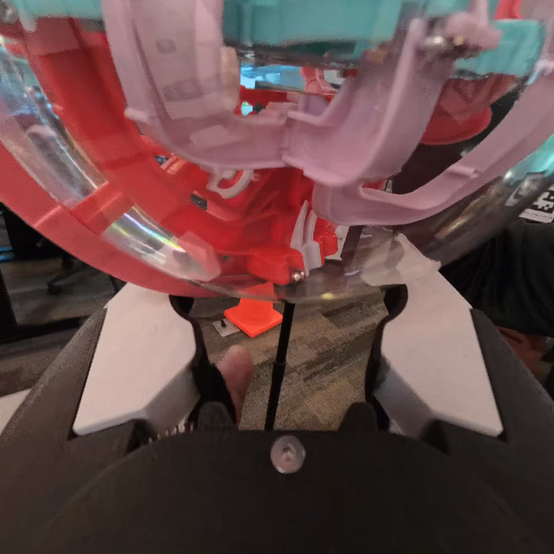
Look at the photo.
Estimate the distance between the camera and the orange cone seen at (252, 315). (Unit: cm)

The camera is separated from the orange cone seen at (252, 315) by 176.5 centimeters.

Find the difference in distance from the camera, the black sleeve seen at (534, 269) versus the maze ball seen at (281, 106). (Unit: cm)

Relative to the camera, the black sleeve seen at (534, 269) is deeper than the maze ball seen at (281, 106) by 27.4 centimeters.

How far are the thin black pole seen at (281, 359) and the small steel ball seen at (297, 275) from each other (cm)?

The small steel ball seen at (297, 275) lies at a distance from the thin black pole seen at (281, 359) of about 70.9 centimeters.

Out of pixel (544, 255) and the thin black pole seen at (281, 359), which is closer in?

For pixel (544, 255) versus the thin black pole seen at (281, 359), closer to the camera is pixel (544, 255).

